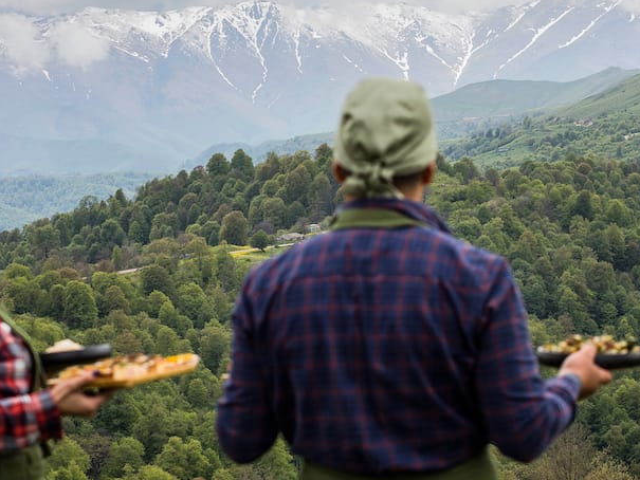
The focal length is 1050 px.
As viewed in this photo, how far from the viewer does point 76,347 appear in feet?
17.3

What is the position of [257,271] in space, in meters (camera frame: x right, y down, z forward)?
(-0.29, 0.14, 4.79)

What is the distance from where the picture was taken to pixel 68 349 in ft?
17.2

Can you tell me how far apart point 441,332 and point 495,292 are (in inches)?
10.6

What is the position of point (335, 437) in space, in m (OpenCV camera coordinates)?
(0.06, 0.82, 4.42)

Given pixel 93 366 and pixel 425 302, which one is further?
pixel 93 366

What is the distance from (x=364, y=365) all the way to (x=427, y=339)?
0.29 meters

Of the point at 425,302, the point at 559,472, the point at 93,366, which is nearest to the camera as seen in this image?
the point at 425,302

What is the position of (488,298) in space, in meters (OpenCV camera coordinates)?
(0.67, 0.23, 4.28)

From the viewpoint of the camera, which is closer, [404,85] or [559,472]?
[404,85]

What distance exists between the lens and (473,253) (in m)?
4.38

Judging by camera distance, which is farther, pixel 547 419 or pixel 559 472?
pixel 559 472

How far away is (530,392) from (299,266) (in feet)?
3.49

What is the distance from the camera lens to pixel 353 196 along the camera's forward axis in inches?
178

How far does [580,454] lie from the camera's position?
55670mm

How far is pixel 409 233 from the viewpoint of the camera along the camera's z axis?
4384 millimetres

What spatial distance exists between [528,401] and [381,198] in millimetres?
1011

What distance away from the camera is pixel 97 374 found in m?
4.93

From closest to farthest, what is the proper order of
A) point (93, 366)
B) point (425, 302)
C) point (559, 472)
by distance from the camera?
point (425, 302), point (93, 366), point (559, 472)

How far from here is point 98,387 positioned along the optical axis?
194 inches

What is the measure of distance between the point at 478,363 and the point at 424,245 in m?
0.52

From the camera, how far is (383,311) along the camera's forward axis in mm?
4309

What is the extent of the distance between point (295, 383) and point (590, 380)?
1397 millimetres
